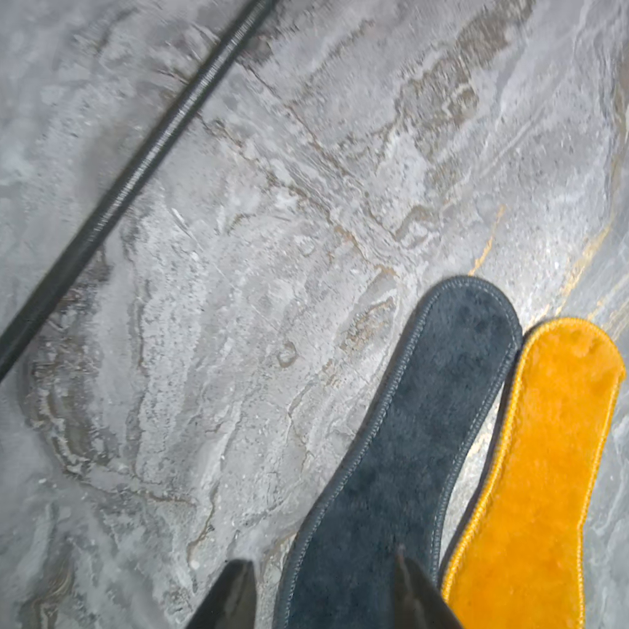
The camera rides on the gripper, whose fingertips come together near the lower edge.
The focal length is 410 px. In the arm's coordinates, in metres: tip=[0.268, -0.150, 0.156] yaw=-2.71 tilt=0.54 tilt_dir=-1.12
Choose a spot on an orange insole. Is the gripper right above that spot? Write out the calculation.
Orange insole: at (513, 591)
Where the gripper would land: (329, 461)
Gap right in the picture ≈ 0.103 m
Gap up in the picture ≈ -0.068 m
Picture right, in the arm's axes = (cos(yaw), sin(yaw)) = (cos(-2.71), sin(-2.71)) = (-0.908, -0.418)
Picture up, in the arm's axes = (-sin(yaw), cos(yaw)) = (0.418, -0.908)
Move = gap right · picture right + gap up · picture up = 0.103 · (-0.908, -0.418) + (-0.068) · (0.418, -0.908) = (-0.122, 0.019) m
New position = tip + move = (0.268, -0.150) + (-0.122, 0.019) = (0.146, -0.131) m
Distance to move = √((-0.122)² + 0.019²) = 0.123 m
Lined up (within 0.02 m)? 0.123 ≥ 0.02, so no
